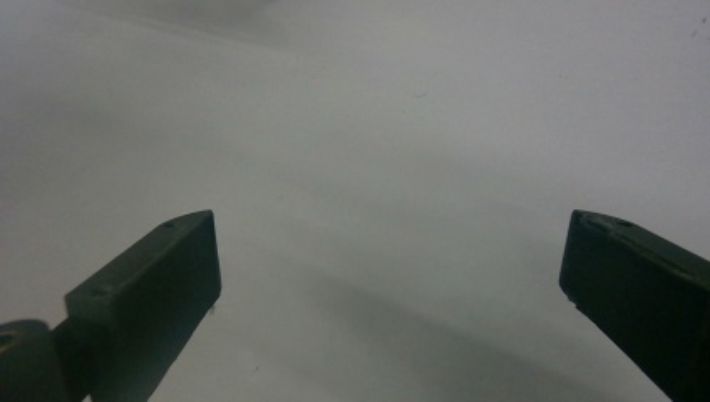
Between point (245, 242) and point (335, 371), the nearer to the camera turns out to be point (335, 371).
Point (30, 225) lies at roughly 166 mm from the camera.
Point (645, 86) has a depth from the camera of 150 mm.
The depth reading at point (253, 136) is 169 mm.
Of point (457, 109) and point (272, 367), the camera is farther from point (457, 109).
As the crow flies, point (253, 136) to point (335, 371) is 107 mm.
